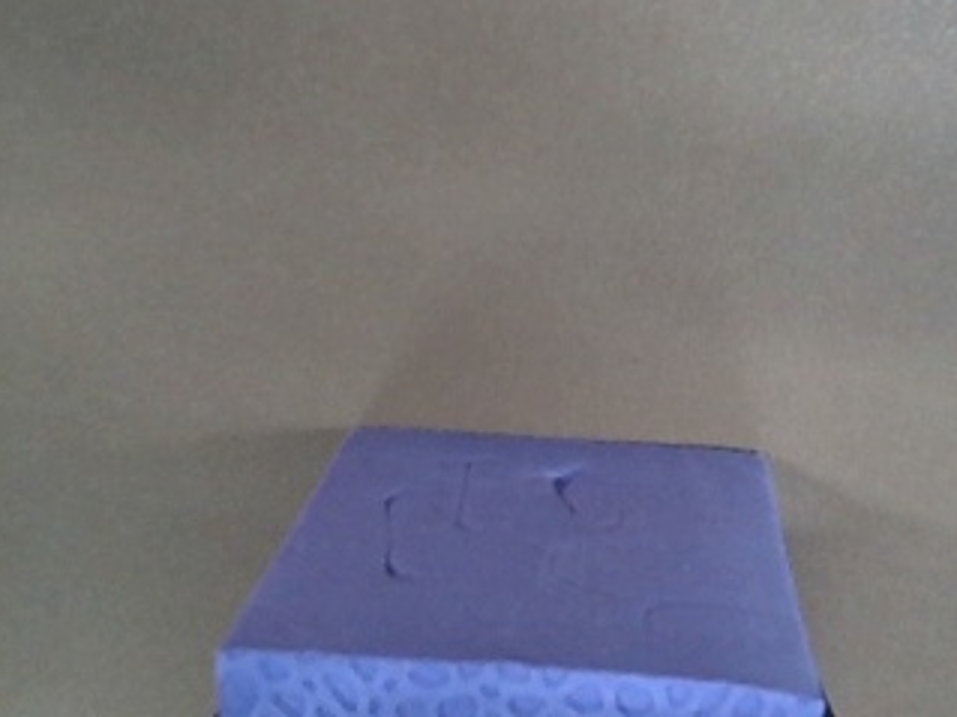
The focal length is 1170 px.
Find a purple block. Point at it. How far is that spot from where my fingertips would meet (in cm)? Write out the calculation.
Where the fingertips would meet: pixel (536, 664), depth ~ 16.4 cm
Purple block: pixel (523, 709), depth ~ 11.1 cm
Ahead = object depth - fingertip depth = 11.1 - 16.4 = -5.3 cm
Right of the fingertips ~ 0.2 cm
Down from the fingertips ~ -1.5 cm
Straight-line distance = sqrt(ahead**2 + right**2 + down**2) = sqrt((-5.3)**2 + 0.2**2 + (-1.5)**2) = 5.5 cm
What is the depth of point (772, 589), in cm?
13.1
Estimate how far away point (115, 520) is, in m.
0.172
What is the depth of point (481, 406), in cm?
16.8
